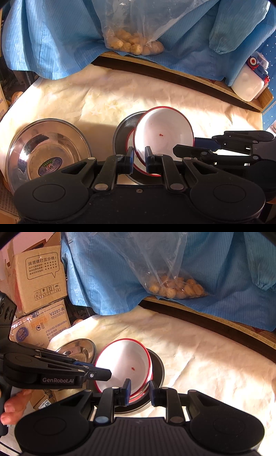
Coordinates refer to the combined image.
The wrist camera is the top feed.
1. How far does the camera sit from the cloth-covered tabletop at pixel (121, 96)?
29.3 cm
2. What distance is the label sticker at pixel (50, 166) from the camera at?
16.1 cm
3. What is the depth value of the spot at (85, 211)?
4.1 cm
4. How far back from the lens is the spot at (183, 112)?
30.6 cm
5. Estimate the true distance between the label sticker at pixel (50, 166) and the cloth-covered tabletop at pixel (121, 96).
21.0 cm
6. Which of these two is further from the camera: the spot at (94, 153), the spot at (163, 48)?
the spot at (163, 48)
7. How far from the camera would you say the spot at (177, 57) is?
32.6 cm
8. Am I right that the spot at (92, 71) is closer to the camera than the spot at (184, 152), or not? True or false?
false
